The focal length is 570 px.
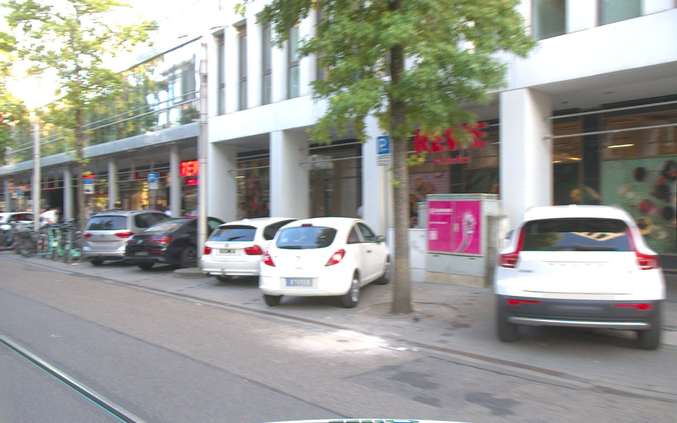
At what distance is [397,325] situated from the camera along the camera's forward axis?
831 centimetres

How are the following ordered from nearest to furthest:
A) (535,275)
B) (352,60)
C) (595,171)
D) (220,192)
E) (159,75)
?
(535,275)
(352,60)
(595,171)
(220,192)
(159,75)

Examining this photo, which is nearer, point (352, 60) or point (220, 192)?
point (352, 60)

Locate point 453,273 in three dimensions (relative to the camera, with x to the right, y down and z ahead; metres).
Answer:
(2.27, 1.30, 11.83)

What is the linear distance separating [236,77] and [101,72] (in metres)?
4.58

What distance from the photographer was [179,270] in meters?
14.5

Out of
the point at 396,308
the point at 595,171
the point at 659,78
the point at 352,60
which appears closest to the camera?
the point at 352,60

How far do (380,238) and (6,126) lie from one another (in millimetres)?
28104

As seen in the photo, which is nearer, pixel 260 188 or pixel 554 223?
pixel 554 223

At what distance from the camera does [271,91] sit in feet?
60.9

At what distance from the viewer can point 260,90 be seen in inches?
718

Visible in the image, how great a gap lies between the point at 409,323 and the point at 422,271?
415 cm

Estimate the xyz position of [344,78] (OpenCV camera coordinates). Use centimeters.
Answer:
(1, -203, 935)

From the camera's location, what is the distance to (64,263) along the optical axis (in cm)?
1945

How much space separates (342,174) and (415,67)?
16.3 m

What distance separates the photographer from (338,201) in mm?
24180

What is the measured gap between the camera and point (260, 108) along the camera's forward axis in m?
18.1

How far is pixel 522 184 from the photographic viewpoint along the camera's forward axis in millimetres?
11449

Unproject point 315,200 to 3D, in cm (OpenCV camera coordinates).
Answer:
(-108, -29, 2180)

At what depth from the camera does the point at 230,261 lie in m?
12.5

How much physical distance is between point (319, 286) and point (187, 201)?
824 inches

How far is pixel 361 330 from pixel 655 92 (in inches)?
346
